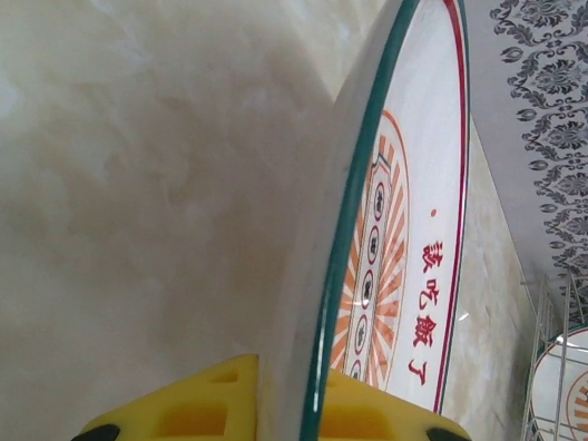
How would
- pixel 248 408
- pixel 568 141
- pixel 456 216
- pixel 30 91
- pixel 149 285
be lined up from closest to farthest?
pixel 248 408 → pixel 30 91 → pixel 149 285 → pixel 456 216 → pixel 568 141

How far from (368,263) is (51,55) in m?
0.115

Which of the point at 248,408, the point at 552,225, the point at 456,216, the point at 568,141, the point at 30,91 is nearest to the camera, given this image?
the point at 248,408

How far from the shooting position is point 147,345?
14.0 cm

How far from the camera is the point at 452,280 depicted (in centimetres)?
22.3

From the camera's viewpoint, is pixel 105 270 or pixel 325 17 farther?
pixel 325 17

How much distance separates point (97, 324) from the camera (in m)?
0.127

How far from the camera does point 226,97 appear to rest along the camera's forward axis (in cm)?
17.0

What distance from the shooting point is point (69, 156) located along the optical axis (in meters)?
0.121

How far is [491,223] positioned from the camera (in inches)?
17.32

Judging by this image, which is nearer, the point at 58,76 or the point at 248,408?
the point at 248,408

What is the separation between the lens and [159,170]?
5.71 inches

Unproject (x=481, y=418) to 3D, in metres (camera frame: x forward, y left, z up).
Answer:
(0.407, -0.171, -0.181)

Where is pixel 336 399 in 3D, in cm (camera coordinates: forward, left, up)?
(7.3, -0.7, -3.0)

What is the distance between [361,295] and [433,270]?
7.7 centimetres

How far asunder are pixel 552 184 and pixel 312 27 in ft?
1.057

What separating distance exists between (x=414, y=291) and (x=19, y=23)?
6.99 inches

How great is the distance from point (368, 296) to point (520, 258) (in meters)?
0.439

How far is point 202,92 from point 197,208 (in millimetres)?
43

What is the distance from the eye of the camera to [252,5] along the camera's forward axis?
181 mm

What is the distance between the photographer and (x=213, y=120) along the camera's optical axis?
0.537 ft

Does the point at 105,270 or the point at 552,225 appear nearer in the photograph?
the point at 105,270

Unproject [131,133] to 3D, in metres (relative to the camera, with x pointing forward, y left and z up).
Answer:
(0.137, 0.052, 0.028)
